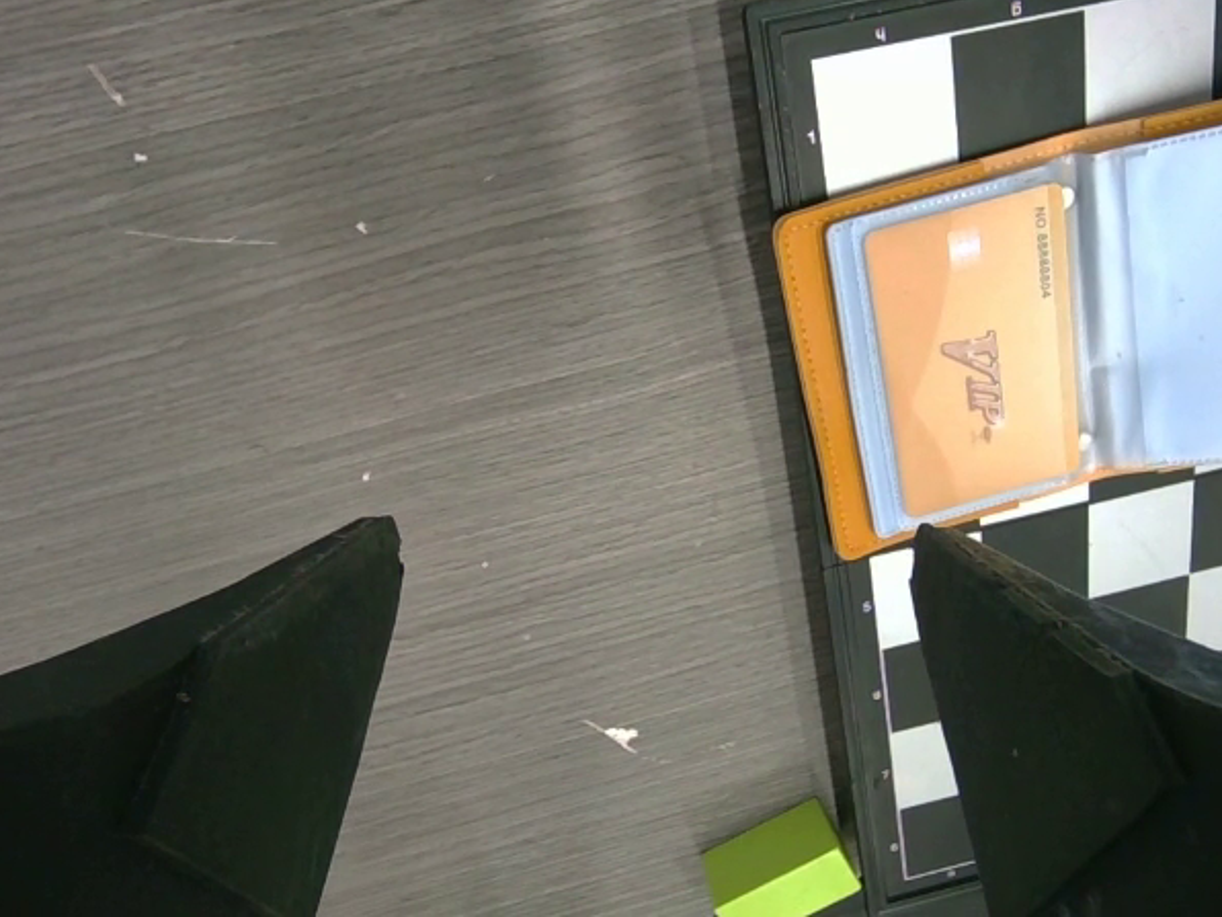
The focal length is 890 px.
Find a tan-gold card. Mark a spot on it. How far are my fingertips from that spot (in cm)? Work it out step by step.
Where the fingertips would meet: at (649, 536), depth ~ 14.9 cm
Tan-gold card: at (966, 265), depth ~ 23.3 cm
Forward = object depth - fingertip depth = 23.3 - 14.9 = 8.4 cm
Right of the fingertips ~ 8.2 cm
Down from the fingertips ~ -6.1 cm
Straight-line distance = sqrt(forward**2 + right**2 + down**2) = sqrt(8.4**2 + 8.2**2 + (-6.1)**2) = 13.2 cm
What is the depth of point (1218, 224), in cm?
22.6
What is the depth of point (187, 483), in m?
0.257
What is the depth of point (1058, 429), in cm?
25.5
